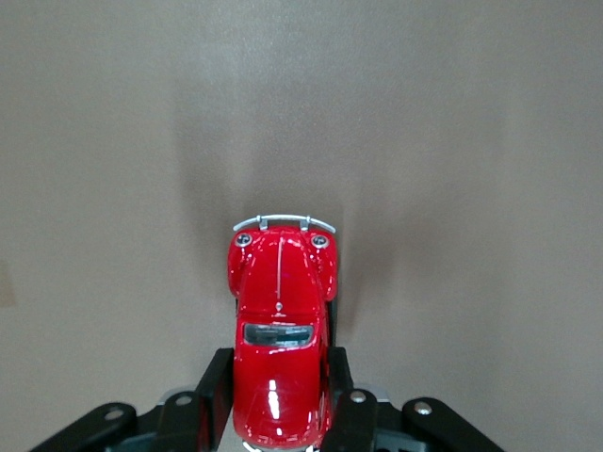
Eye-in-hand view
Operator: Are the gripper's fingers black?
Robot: Yes, they are black.
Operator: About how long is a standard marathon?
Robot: A standard marathon is about 42.2 kilometres, or 26.2 miles, long.
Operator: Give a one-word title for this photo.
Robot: Gripped
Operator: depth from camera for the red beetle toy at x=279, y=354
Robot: 13.7 centimeters
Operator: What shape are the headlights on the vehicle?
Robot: The headlights are round.
